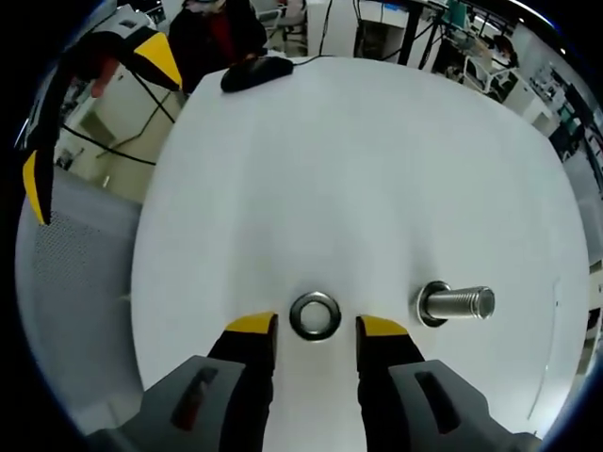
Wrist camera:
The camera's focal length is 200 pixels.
Query: How far is the surface at (x=215, y=171) from the white table at pixel (x=358, y=169)? Roughly is fine.
Result: 5 inches
Query: Need depth of the white table at pixel (x=358, y=169) from the camera. Roughly is fine.
Result: 7 inches
Query: Between the steel washer at pixel (x=316, y=315) and the upright bolt at pixel (x=452, y=303), which is at greater depth?
Result: the steel washer
Query: How far does the surface at (x=258, y=88) lie from the point of view of this shot? Roughly is fine.
Result: 9 inches
Query: Work out how far the surface at (x=237, y=277) is from the camera's viewpoint. Roughly is fine.
Result: 6 inches
